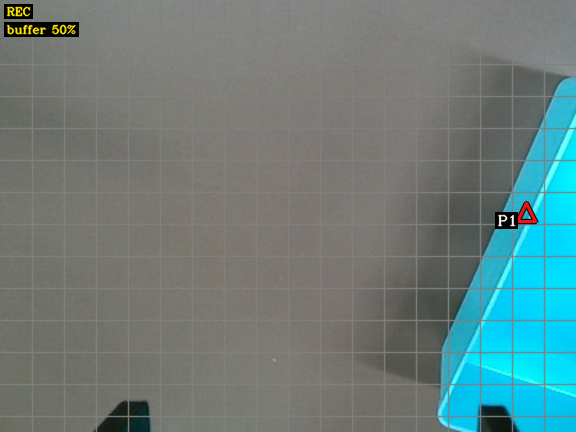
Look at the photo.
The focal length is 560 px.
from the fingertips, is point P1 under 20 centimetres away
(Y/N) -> N.
